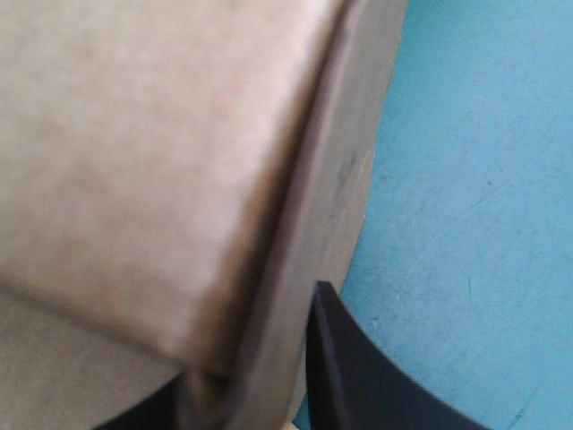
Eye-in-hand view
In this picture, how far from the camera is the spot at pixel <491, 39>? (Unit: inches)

10.4 inches.

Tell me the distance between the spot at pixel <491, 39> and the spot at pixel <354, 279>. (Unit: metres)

0.165 metres.

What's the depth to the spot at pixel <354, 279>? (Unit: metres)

0.220 metres.

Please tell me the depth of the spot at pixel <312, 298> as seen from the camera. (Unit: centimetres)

10.6 centimetres.

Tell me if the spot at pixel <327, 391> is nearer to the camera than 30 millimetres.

No.

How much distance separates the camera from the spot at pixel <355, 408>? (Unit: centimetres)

6.4 centimetres.

